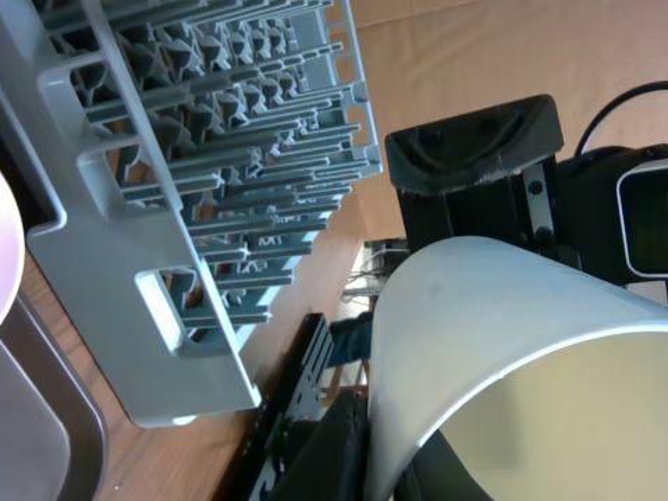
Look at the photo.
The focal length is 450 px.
Find the real distance, not the image one, between point (568, 233) and point (656, 114).
=> About 72.8 cm.
Point (358, 448): more than 4 cm from the lens or not? Write 1 for yes and 0 for no.
=> 1
What distance is point (70, 370) from the camera at?
=> Roughly 27.2 cm from the viewpoint.
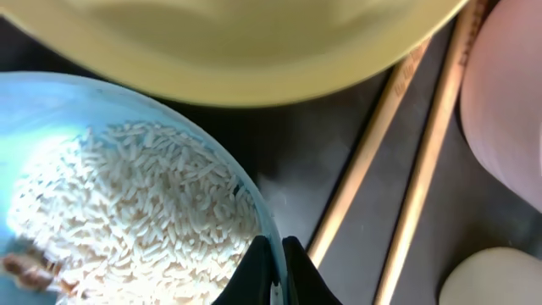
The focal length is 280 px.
Find the real distance, not the image one, between point (53, 113) and point (13, 164).
=> About 2.6 cm.
Point (429, 196): more than 10 cm from the lens or not? Write 1 for yes and 0 for no.
=> 1
What distance is point (53, 113) from the camera at?
=> Roughly 8.8 cm from the viewpoint.
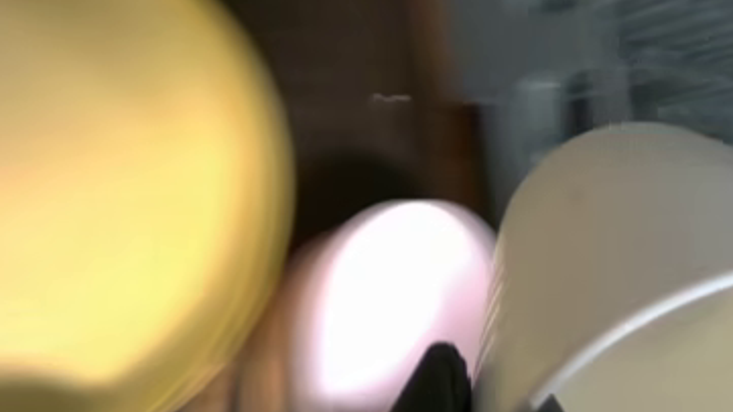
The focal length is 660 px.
Find the real distance, not the image one, between point (470, 45) and point (193, 301).
=> About 20.1 cm.
Point (124, 197): more than 10 cm from the lens or not? Write 1 for yes and 0 for no.
=> 1
What distance is point (470, 45) from the camera at?
=> Roughly 36.3 cm from the viewpoint.
